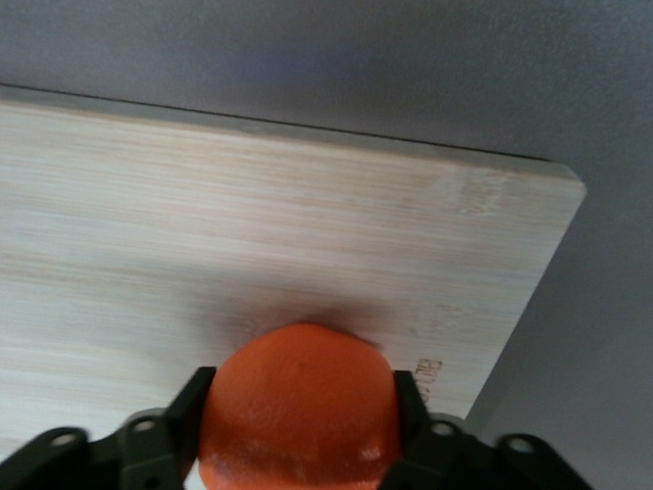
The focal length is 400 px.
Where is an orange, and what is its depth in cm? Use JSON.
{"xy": [300, 415], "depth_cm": 11.8}
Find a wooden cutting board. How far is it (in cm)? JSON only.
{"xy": [168, 235], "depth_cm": 13.6}
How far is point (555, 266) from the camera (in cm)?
15.4
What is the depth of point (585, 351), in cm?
17.8
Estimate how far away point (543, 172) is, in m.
0.121
